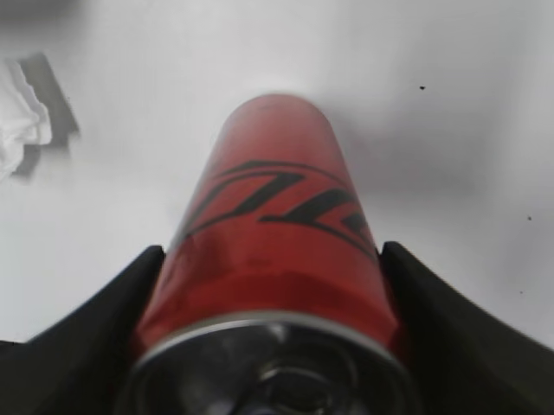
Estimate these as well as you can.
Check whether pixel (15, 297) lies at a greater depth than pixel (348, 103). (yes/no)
Yes.
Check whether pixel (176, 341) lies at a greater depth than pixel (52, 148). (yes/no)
No.
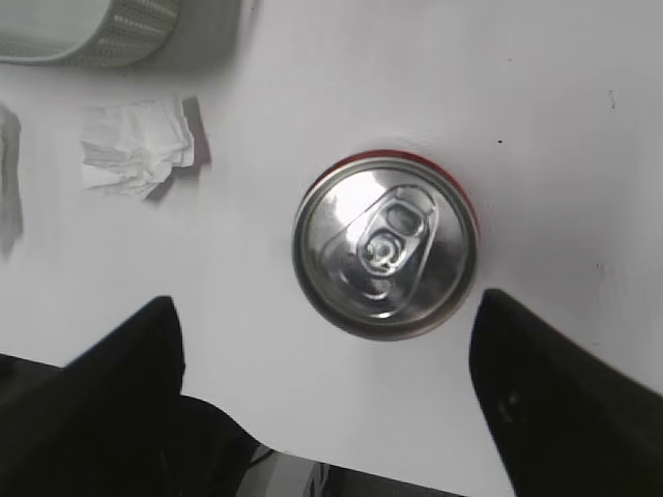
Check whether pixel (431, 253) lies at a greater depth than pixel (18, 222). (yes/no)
No.
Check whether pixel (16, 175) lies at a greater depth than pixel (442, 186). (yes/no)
Yes.
